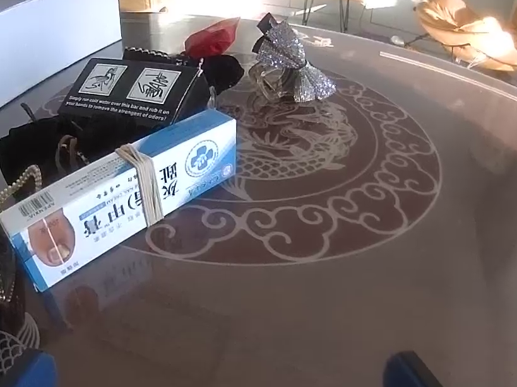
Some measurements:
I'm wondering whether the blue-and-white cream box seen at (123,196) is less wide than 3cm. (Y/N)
N

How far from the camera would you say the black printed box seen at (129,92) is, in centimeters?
Its depth is about 25.6cm.

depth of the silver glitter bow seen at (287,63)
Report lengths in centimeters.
I'd estimate 30.4cm.

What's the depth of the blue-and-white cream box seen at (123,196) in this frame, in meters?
About 0.194m.

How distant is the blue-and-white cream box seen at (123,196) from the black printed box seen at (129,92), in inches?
Best guess: 4.1in.

